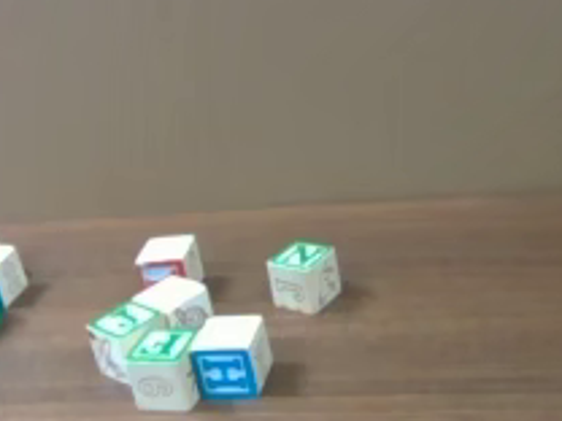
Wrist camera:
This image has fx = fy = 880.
the surface at x=58, y=152 depth from viewpoint (m): 0.67
the surface at x=401, y=111 depth from viewpoint (m): 0.60
the surface at x=379, y=346 depth from viewpoint (m): 0.46
the surface at x=452, y=268 depth from viewpoint (m): 0.53
